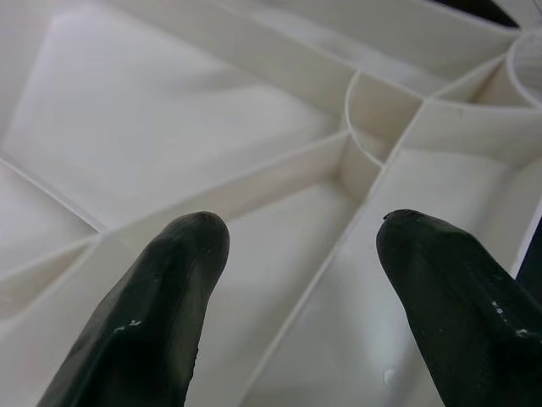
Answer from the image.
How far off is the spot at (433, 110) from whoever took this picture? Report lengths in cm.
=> about 14.4 centimetres
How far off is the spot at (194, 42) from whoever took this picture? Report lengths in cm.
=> about 20.3 centimetres
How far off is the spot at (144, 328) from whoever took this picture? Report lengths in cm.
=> about 5.6 centimetres
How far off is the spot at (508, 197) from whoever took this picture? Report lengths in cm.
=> about 14.1 centimetres
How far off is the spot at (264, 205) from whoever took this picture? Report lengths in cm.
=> about 14.8 centimetres
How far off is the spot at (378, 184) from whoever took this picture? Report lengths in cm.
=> about 13.7 centimetres
